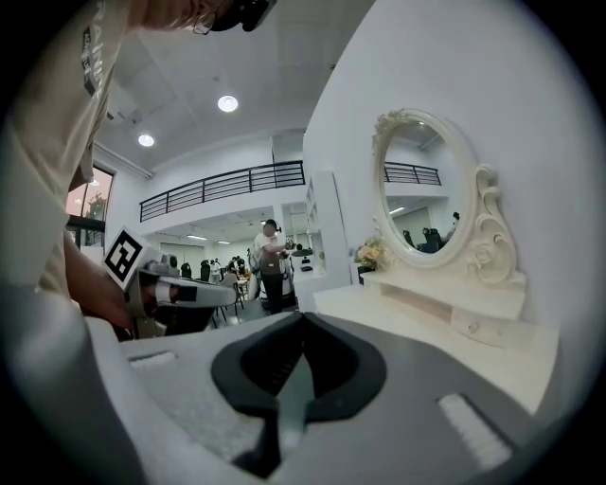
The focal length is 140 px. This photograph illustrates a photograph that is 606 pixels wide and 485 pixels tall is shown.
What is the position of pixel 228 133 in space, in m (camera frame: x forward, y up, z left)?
(3.694, 3.396, 2.413)

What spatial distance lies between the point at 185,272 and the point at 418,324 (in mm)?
3646

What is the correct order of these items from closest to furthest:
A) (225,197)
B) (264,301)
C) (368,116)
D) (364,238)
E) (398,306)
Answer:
(398,306) < (368,116) < (364,238) < (264,301) < (225,197)

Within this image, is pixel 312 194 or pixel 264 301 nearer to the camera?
pixel 312 194

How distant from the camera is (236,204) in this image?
3761 mm

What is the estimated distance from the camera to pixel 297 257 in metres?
2.909

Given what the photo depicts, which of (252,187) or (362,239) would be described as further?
(252,187)

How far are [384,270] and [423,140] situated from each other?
26.98 inches

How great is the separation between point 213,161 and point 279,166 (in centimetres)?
223.5

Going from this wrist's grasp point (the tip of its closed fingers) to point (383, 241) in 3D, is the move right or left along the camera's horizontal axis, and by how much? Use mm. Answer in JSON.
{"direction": "right", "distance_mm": 465}

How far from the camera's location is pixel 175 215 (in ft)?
12.048

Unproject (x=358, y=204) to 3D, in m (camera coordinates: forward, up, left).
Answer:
(1.117, 0.284, -0.445)

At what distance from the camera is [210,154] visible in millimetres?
3916

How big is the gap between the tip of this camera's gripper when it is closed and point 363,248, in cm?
84.6

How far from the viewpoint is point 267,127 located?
3873 mm

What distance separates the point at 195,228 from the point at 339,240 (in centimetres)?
498.5

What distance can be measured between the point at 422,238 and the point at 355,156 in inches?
32.07

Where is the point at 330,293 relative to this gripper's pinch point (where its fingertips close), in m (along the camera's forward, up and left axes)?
(0.785, -0.299, -0.182)

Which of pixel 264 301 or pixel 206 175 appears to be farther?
pixel 206 175

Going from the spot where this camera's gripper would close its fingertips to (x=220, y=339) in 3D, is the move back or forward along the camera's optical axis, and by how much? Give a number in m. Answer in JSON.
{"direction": "back", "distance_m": 0.051}

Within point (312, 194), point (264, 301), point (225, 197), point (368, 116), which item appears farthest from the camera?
point (225, 197)

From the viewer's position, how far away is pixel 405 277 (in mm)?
575

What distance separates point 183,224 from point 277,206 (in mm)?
3078

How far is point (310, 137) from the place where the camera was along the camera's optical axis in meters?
2.559

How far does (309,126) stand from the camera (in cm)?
245.6

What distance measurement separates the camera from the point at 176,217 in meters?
3.673

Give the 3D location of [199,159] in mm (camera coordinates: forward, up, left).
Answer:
(3879, 2686, 3541)
